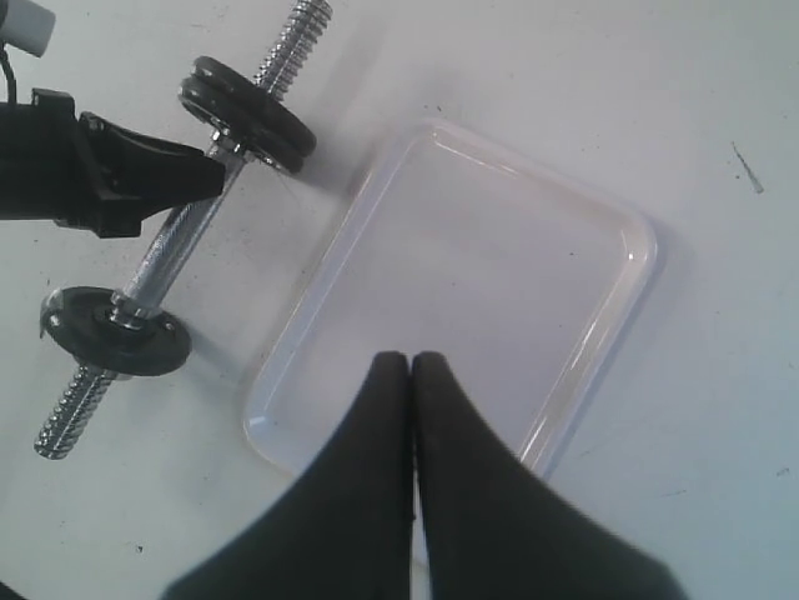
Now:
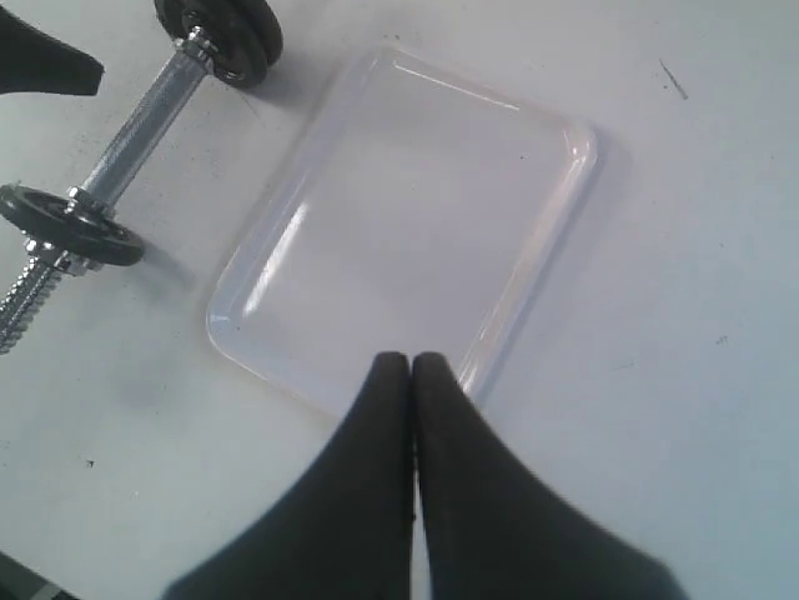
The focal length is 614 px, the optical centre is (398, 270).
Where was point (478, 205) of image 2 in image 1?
[523, 307]
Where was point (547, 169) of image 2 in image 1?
[599, 269]
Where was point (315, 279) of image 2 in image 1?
[351, 380]
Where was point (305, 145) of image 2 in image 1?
[342, 231]
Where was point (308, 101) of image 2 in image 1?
[346, 181]
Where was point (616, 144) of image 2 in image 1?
[677, 242]
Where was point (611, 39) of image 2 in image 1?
[677, 115]
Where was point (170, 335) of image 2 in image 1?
[209, 432]
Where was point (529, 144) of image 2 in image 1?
[581, 238]
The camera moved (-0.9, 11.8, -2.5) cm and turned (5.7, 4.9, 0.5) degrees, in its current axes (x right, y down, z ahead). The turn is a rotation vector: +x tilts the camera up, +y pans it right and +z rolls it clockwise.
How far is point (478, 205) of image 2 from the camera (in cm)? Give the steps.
Match in image 1: (523, 307)
Lens distortion: small
Corrected for the turn = (523, 307) rotated by (-5.7, -4.9, -0.5) degrees = (471, 367)
Parallax in y = 367 - 205 = 162 px
Pixels from centre = 367 - 270 = 97 px
Depth = (focal length × move down - pixels from centre × move ahead) / parallax = (614 × 11.8 - 97 × (-2.5)) / 162 = (7245.2 - (-242.5)) / 162 = 7487.7 / 162 = 46.2 cm
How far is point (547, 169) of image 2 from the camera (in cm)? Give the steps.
Match in image 1: (599, 269)
Lens distortion: small
Corrected for the turn = (599, 269) rotated by (-5.7, -4.9, -0.5) degrees = (543, 328)
Parallax in y = 328 - 169 = 159 px
Pixels from centre = 328 - 270 = 58 px
Depth = (focal length × move down - pixels from centre × move ahead) / parallax = (614 × 11.8 - 58 × (-2.5)) / 159 = (7245.2 - (-145)) / 159 = 7390.2 / 159 = 46.5 cm
